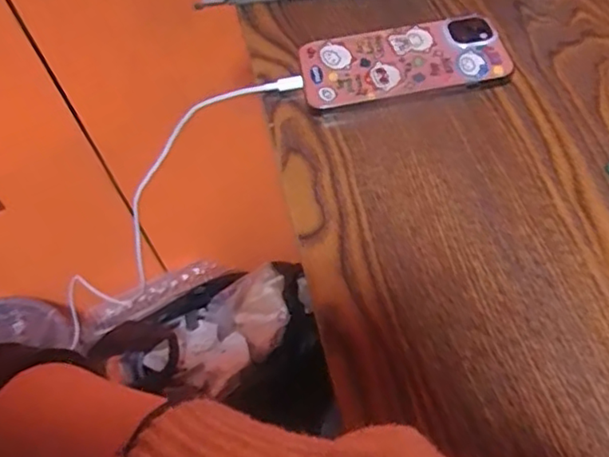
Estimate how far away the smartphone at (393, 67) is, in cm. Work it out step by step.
Edges: (301, 77), (502, 42)
True size parallel to the image plane ≈ 14.6 cm
Size in the image = √((502 - 301)² + (77 - 42)²) = 204 px
Focal length ≈ 600 px
Distance = focal length × true size / size in the image = 600 × 14.6 / 204 = 42.9 cm
